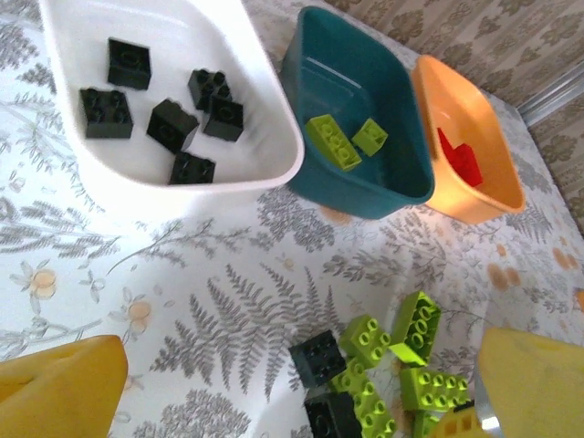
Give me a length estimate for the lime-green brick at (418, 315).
2.7 inches
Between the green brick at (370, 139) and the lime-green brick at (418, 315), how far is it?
7.9 inches
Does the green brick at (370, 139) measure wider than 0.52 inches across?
yes
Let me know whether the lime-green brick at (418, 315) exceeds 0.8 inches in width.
yes
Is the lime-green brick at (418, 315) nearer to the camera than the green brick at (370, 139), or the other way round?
the lime-green brick
